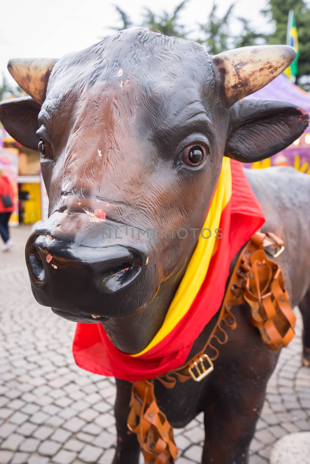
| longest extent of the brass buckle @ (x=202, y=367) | 5.4 cm |
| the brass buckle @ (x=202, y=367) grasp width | 3.8 cm |
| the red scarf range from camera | 91.5 cm |
